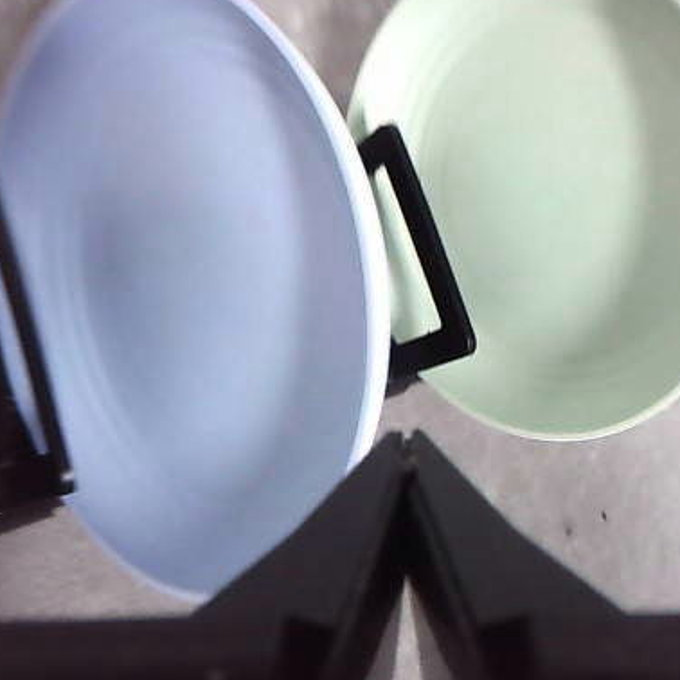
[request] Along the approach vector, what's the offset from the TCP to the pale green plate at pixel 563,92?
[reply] Along the gripper's pointing direction, the pale green plate at pixel 563,92 lies ahead of the fingertips by 22.4 cm.
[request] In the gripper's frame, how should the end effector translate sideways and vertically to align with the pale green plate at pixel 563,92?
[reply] To line the gripper up with the pale green plate at pixel 563,92 in its own frame, it should move 6.2 cm to the right and 3.2 cm up.
